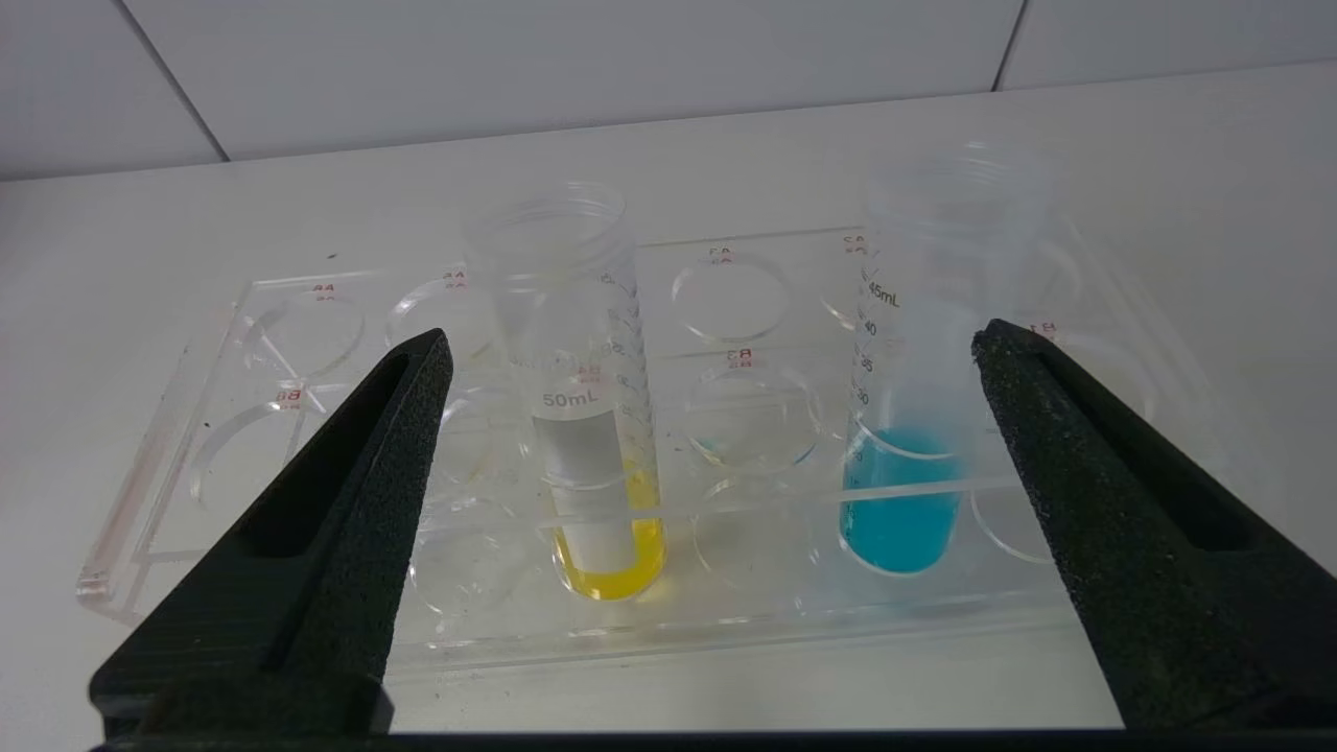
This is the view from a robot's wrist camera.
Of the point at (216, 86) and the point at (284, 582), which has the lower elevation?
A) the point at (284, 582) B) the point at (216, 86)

B) the point at (216, 86)

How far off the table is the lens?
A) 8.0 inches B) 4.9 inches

A) 8.0 inches

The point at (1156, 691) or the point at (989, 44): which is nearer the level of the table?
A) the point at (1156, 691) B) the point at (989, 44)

B) the point at (989, 44)

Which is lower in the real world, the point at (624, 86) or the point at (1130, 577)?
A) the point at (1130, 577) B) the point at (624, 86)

B) the point at (624, 86)

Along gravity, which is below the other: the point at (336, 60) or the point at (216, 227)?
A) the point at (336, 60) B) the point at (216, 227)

B) the point at (216, 227)

